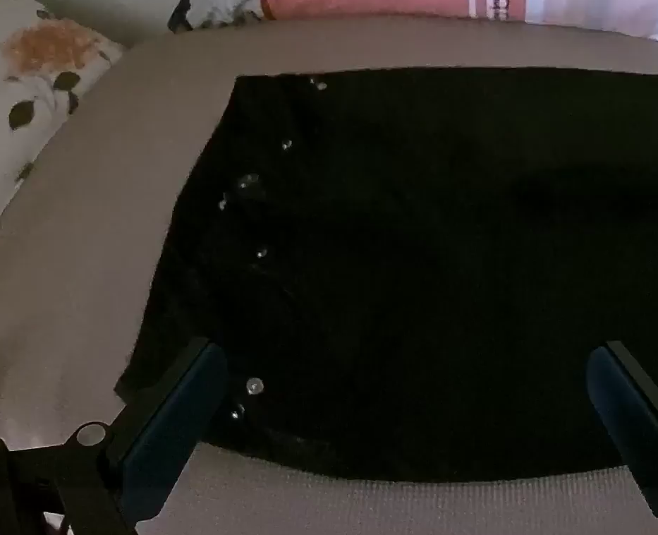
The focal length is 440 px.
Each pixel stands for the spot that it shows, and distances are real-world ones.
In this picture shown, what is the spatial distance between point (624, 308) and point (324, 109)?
1.014 feet

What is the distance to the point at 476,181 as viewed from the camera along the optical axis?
0.31 meters

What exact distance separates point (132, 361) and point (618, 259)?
34.1 centimetres

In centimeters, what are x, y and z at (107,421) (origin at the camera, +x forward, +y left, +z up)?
(25.8, 15.4, -10.7)

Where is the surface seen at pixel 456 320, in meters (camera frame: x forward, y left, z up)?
(0.257, -0.077, -0.034)

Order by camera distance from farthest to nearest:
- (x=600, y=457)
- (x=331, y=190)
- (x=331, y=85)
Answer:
(x=331, y=85), (x=331, y=190), (x=600, y=457)

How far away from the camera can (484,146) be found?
0.33 m

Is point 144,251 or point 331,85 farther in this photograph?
point 331,85

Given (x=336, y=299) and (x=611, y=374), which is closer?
(x=611, y=374)

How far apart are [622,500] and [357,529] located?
5.64 inches

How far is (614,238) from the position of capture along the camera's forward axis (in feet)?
0.87

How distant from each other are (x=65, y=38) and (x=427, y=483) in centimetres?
76.3

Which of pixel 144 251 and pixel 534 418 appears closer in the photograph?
pixel 534 418

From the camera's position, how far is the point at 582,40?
43.7 cm

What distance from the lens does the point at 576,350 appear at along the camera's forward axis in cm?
22.9

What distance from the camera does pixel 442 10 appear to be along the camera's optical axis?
0.49 meters

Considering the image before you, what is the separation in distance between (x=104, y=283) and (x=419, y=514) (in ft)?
0.94

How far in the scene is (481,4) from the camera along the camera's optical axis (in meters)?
0.46

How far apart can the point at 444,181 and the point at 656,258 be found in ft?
0.57

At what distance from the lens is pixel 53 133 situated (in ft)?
1.62

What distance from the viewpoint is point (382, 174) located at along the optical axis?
0.33 metres

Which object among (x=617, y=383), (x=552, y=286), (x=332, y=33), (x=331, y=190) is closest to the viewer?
(x=617, y=383)

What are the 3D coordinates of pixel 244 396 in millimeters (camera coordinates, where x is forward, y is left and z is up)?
(242, 50, -75)
